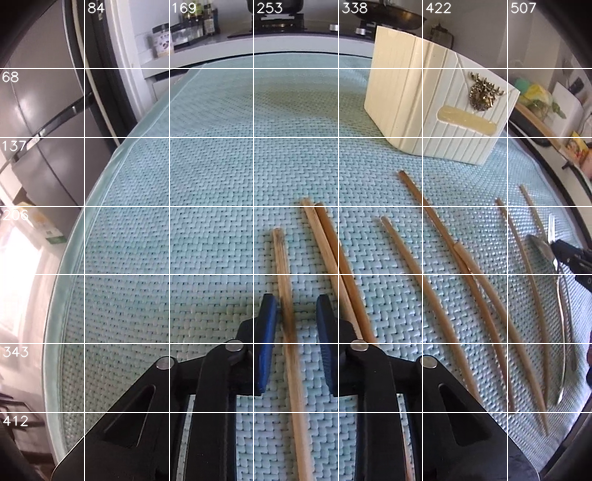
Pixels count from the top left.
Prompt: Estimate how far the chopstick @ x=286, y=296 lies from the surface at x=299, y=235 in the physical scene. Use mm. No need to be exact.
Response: 43 mm.

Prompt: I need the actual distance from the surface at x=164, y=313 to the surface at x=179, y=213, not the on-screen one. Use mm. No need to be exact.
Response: 78 mm.

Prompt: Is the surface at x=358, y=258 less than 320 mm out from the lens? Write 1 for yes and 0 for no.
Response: 1

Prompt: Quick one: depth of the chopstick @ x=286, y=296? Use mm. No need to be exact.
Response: 127 mm.

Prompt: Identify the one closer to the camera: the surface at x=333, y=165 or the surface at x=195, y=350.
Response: The surface at x=195, y=350.

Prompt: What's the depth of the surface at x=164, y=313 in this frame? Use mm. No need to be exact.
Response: 120 mm.

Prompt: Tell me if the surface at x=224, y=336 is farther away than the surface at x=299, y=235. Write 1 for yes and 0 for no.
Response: 0

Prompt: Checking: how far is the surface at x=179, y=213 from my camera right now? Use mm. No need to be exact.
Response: 160 mm.

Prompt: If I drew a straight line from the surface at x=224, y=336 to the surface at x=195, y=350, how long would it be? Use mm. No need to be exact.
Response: 19 mm.

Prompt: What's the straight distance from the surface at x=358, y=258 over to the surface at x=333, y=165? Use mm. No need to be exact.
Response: 91 mm.

